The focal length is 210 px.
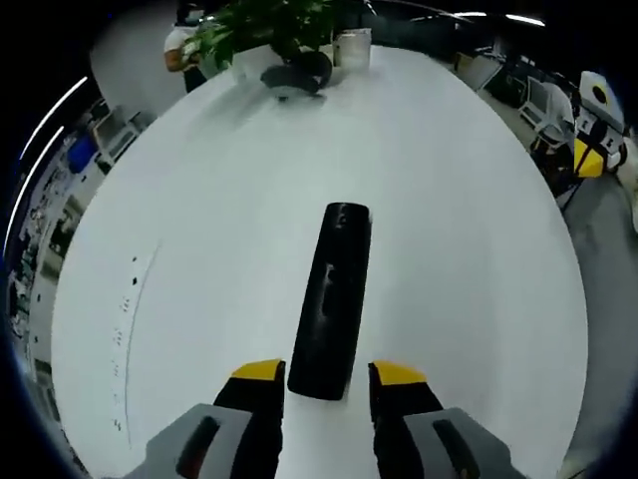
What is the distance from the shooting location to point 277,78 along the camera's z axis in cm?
25.9

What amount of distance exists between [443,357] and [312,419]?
10.9 centimetres

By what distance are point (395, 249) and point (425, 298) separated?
0.159ft

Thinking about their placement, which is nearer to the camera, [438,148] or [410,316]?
[410,316]

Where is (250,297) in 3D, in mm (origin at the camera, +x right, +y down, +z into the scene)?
(-65, 34, 163)

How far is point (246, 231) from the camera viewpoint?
19.2 cm

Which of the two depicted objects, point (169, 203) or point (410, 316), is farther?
point (169, 203)

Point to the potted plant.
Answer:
[274,25]

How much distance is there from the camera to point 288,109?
0.30 m

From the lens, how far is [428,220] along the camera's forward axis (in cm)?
18.5

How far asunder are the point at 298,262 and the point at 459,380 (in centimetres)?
16.7

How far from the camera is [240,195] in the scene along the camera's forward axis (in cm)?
21.3

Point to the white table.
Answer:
(469, 230)

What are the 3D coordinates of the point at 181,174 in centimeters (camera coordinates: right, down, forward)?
(-22.7, -12.6, 24.9)

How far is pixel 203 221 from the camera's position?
202 millimetres

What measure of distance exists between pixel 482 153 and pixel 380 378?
33.8cm

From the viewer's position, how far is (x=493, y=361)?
12.3 centimetres

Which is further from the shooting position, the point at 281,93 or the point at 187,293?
the point at 281,93

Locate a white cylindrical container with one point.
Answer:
(354,47)

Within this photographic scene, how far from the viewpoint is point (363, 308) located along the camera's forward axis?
0.15 m

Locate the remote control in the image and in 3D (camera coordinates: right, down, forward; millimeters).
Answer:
(331, 301), at (2, 32, 146)
